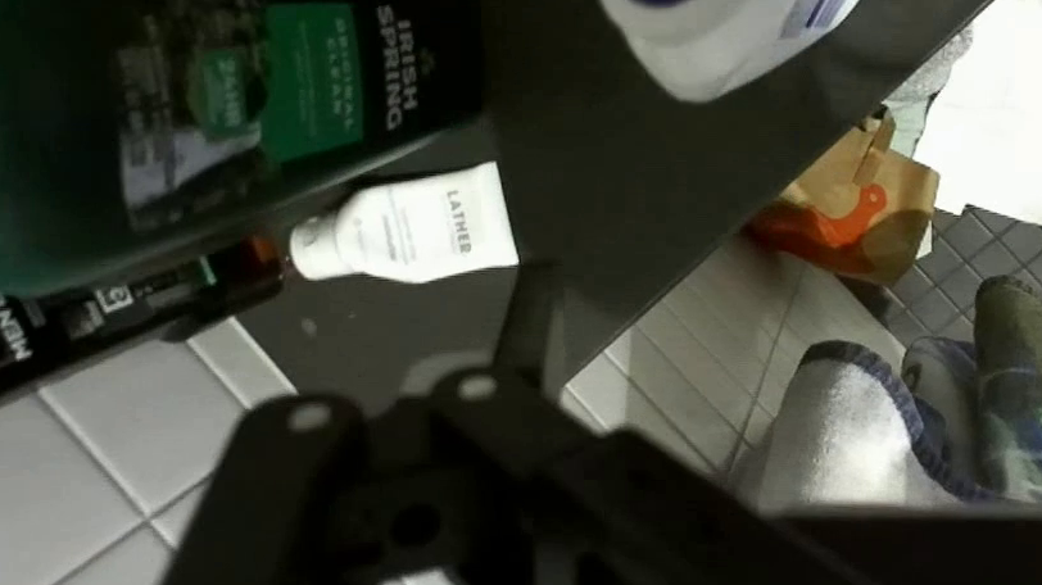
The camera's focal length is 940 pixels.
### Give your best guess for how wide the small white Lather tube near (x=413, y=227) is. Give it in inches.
1.8 in wide.

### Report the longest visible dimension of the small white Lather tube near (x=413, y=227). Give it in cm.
10.0 cm or so.

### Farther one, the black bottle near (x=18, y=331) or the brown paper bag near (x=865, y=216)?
That's the brown paper bag.

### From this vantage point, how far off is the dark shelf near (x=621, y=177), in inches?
It's 16.0 in away.

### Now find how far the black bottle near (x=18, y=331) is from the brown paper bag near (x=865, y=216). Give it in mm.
They're about 860 mm apart.

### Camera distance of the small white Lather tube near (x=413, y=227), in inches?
That's 16.8 in.

